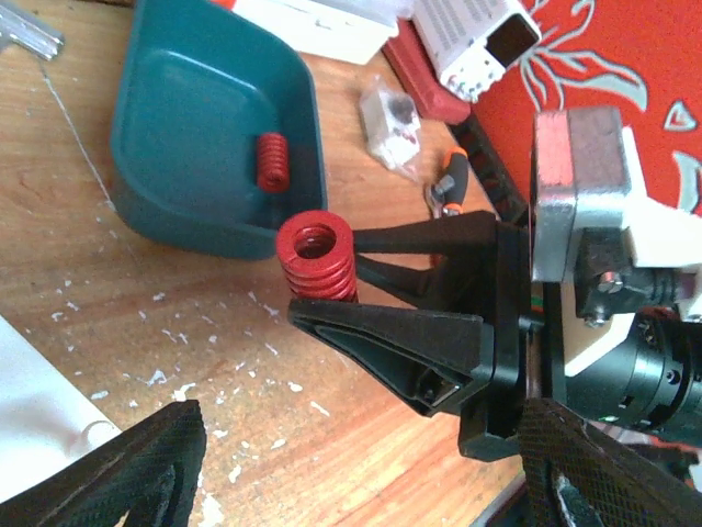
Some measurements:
Any idea how wide the red spring near 315,240 is?
Answer: roughly 2.7 cm
What depth does the camera see the red spring near 315,240 at?
Answer: roughly 17.3 cm
please estimate depth for the teal bin
Answer: roughly 43.2 cm
